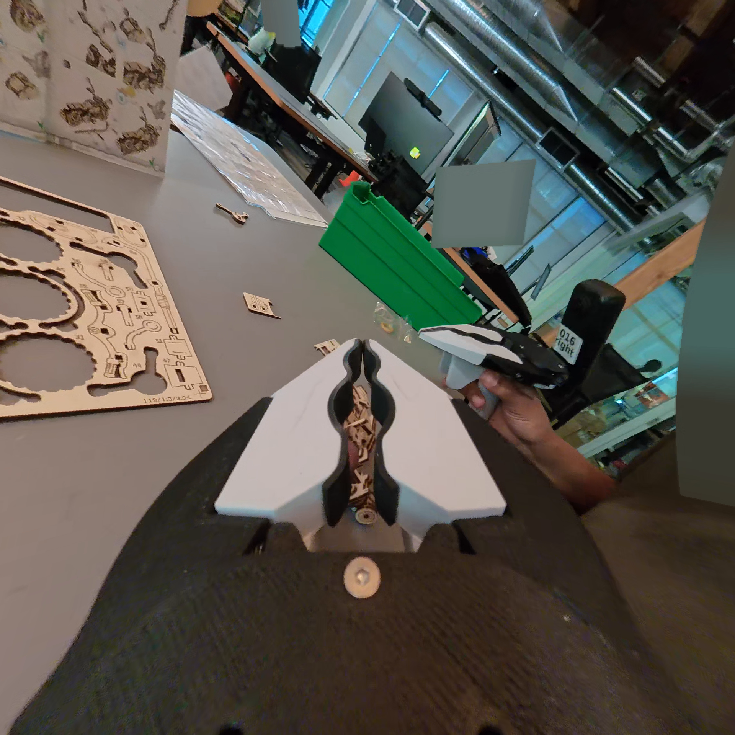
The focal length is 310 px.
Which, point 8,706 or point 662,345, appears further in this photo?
point 662,345

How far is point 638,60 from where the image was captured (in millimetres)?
2961

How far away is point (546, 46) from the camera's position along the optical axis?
3.527 m

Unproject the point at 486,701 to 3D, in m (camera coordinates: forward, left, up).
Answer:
(0.039, -0.015, -0.042)

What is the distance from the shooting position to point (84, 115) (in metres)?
0.240

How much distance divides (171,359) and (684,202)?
189.80 inches

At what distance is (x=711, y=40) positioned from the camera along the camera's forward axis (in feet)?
8.256

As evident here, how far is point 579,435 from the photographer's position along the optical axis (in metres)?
3.628

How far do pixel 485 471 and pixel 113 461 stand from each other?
0.150 m

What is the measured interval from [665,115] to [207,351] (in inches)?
199.42

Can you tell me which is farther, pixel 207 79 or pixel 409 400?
pixel 207 79

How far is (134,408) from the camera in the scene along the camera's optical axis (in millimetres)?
151

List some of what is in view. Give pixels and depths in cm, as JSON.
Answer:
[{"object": "flat instruction sheet", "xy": [246, 163], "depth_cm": 50.9}, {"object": "partly built wooden model", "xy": [360, 445], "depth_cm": 19.8}, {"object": "punched-out wooden sheet", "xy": [95, 314], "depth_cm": 16.6}, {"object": "grey table", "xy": [222, 358], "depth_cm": 21.0}, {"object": "green bin", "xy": [394, 266], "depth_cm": 48.8}]

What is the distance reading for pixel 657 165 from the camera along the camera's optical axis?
3.749 meters

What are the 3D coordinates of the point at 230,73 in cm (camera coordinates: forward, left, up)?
(339.7, 150.7, 324.0)

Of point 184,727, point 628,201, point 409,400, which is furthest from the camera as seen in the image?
point 628,201

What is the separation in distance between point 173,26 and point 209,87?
8.081 feet

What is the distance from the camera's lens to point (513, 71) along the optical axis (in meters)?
4.267
